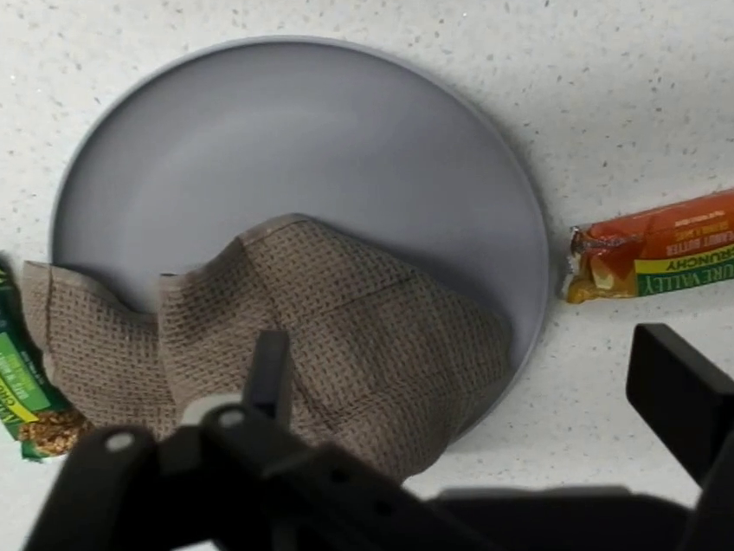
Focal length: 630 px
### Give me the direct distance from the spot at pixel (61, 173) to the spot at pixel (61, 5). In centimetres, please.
8.2 centimeters.

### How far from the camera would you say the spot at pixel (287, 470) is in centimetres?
9.2 centimeters.

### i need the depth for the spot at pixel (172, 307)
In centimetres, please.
29.9 centimeters.

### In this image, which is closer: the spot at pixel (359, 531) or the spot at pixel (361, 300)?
The spot at pixel (359, 531).

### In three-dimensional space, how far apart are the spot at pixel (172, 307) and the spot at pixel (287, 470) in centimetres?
22.2 centimeters.

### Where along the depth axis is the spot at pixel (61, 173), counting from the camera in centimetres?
32.4 centimeters.

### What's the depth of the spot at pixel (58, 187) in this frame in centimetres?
30.7 centimeters.

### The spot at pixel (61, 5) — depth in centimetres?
28.9 centimeters.

